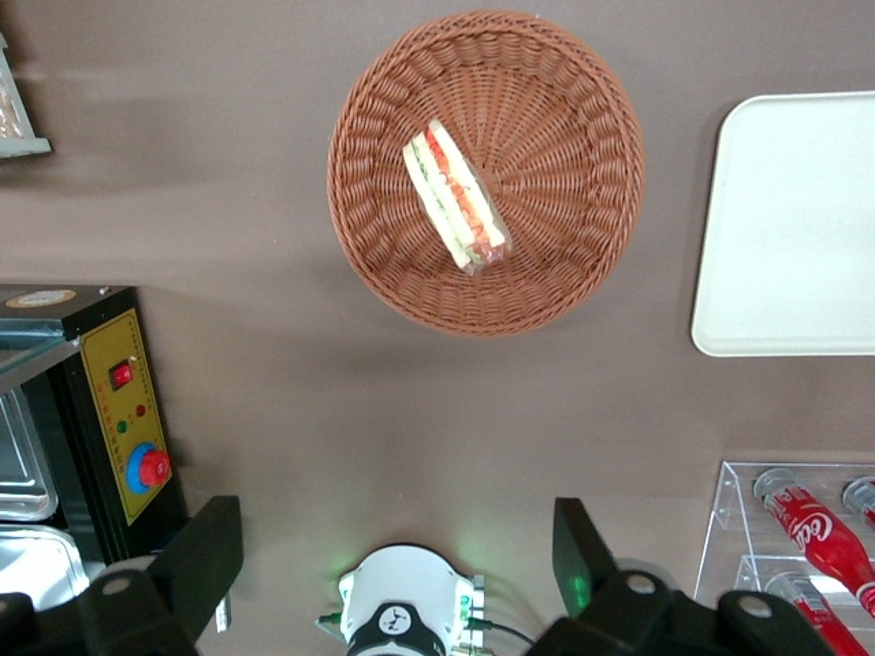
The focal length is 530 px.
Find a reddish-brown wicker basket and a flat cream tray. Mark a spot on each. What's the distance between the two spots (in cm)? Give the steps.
Reddish-brown wicker basket: pixel (574, 135), depth ≈ 50.8 cm
Flat cream tray: pixel (793, 219), depth ≈ 53.6 cm
Offset in the image plane ≈ 24.2 cm
Depth offset = 53.6 − 50.8 = 2.8 cm
Total distance = √(offset in the image plane² + depth offset²) = √(24.2² + 2.8²) = 24.4 cm
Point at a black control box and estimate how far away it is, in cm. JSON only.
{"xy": [116, 397], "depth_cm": 57.5}
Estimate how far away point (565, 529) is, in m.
0.131
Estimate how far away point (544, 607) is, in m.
0.749
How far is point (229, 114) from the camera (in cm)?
53.3
